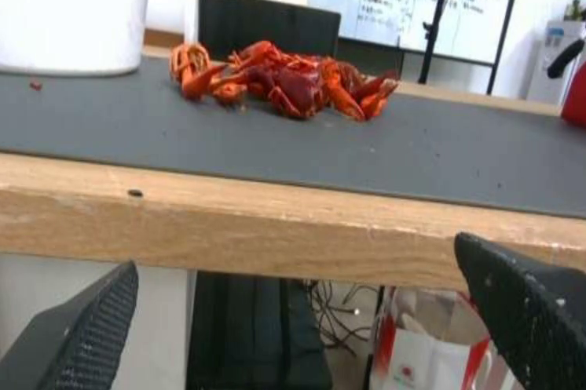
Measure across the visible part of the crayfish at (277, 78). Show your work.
True size ~ 20.8 cm
Endpoints: (171, 59), (388, 98)
Size in pixels = sqrt((388 - 171)**2 + (98 - 59)**2) = 220 px
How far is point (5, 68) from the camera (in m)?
0.295
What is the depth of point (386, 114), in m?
0.380
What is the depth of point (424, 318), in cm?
106.7
